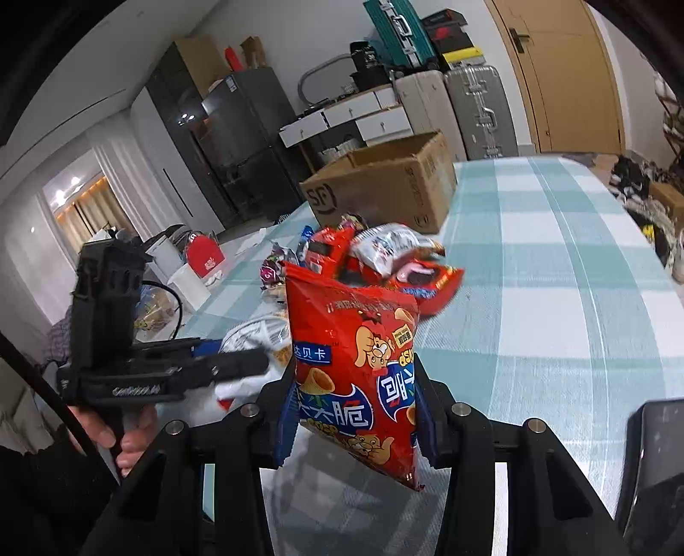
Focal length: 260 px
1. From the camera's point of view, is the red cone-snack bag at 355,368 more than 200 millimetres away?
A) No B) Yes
A
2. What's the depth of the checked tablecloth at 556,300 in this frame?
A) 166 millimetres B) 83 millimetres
A
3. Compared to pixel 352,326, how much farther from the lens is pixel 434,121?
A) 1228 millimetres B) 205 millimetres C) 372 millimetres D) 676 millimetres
A
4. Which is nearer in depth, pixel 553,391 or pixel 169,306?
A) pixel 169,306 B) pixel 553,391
B
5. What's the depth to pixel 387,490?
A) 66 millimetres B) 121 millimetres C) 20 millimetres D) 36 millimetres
B
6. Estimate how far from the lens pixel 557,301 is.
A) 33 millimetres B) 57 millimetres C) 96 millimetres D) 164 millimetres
D
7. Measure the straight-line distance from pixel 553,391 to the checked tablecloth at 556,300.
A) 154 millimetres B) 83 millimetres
B
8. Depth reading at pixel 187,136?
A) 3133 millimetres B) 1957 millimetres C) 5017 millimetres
B
